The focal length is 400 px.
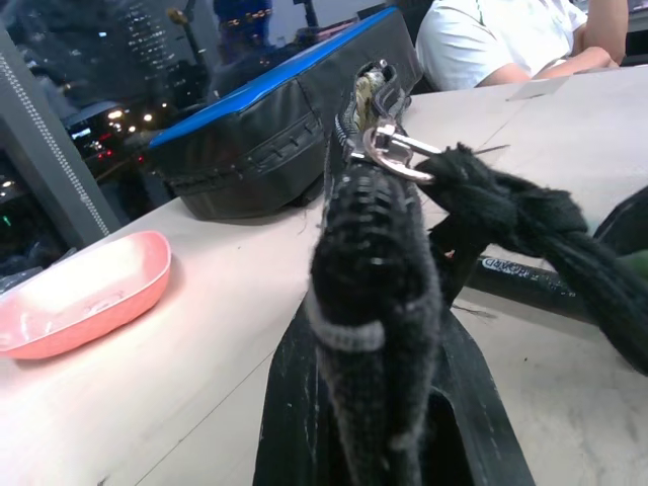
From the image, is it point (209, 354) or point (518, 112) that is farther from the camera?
point (518, 112)

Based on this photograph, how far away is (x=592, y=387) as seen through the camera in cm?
16.4

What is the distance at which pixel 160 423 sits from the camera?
0.753 feet

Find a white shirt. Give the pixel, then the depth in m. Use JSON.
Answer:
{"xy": [495, 35], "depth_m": 0.853}

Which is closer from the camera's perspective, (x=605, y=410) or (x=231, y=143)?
(x=605, y=410)

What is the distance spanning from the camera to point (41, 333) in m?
0.338

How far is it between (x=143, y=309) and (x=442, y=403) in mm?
328

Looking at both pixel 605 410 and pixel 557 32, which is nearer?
pixel 605 410

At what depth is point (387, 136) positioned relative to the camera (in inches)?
2.96

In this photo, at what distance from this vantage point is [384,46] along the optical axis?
53.4 cm

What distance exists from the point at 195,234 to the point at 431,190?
0.442 metres

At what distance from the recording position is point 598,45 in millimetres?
859

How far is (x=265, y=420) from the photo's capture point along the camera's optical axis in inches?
2.44

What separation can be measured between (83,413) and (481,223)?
0.291 metres

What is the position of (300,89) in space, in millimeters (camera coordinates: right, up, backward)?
(-26, 163, -412)

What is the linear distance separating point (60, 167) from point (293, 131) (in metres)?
0.548

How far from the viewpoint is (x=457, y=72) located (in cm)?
85.5

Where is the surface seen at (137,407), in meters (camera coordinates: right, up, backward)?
(-0.118, -0.101, -0.249)
